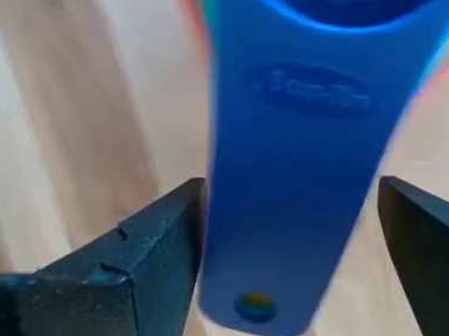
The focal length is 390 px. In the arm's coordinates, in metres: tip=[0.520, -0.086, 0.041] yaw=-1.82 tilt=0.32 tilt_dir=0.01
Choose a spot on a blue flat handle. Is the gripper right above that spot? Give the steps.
Blue flat handle: pixel (289, 151)
Going straight down, the gripper lands at: (296, 193)
Offset right in the image ≈ -0.002 m
Offset up in the image ≈ 0.015 m
Image right, in the arm's axes = (cos(yaw), sin(yaw)) = (cos(-1.82), sin(-1.82)) = (-0.247, -0.969)
Image up, in the arm's axes = (-sin(yaw), cos(yaw)) = (0.969, -0.247)
Move = offset right × image right + offset up × image up = -0.002 × (-0.247, -0.969) + 0.015 × (0.969, -0.247) = (0.015, -0.002) m
Goal = tip + move = (0.520, -0.086) + (0.015, -0.002) = (0.535, -0.088) m
Length of the move = √(0.015² + (-0.002)²) = 0.015 m
Lined up (within 0.02 m)? 0.015 < 0.02, so yes
